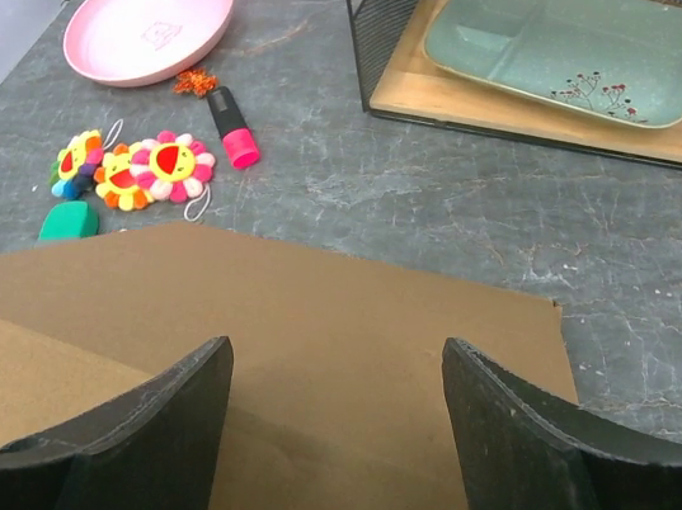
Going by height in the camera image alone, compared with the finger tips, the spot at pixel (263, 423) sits lower.
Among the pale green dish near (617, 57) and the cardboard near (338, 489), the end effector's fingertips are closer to the cardboard.
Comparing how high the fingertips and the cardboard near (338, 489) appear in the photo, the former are higher.
